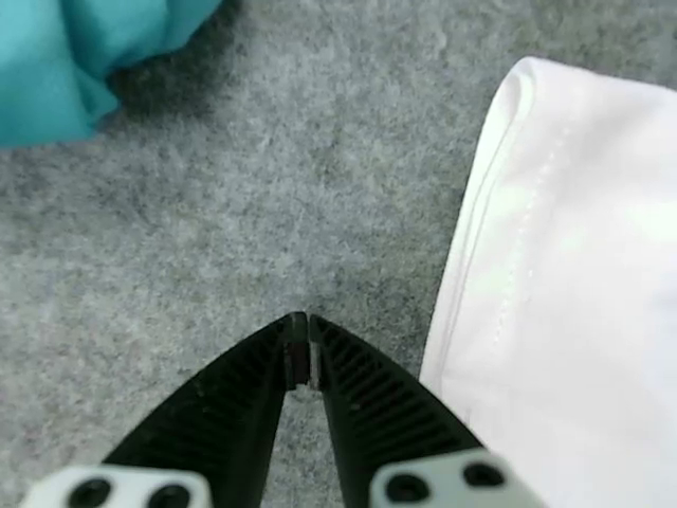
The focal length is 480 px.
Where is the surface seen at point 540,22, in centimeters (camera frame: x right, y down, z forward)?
(5.5, -5.8, 12.4)

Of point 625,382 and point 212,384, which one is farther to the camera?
point 625,382

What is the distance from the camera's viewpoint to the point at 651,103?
124 mm

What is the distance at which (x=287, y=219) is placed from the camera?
13.0cm

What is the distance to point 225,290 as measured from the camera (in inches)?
5.18

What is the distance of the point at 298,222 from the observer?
13.0cm

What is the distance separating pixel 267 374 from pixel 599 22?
12.1 cm

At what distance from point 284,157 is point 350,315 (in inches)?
1.85

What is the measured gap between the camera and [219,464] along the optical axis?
8.0cm

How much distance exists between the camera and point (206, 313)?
13.2 cm

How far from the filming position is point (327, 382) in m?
0.105

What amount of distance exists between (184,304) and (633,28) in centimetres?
13.9

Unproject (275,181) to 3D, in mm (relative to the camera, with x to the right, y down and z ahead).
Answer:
(-13, -18, 128)

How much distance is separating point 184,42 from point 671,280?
0.473ft

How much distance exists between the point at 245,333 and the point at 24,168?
71 mm

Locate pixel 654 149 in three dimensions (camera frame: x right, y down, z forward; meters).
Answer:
(0.086, -0.026, 0.127)

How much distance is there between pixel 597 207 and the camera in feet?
0.428

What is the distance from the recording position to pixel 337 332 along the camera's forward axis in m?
0.119

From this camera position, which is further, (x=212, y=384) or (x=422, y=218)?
(x=422, y=218)

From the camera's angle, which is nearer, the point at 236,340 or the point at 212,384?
the point at 212,384

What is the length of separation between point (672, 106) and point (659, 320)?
0.058 meters
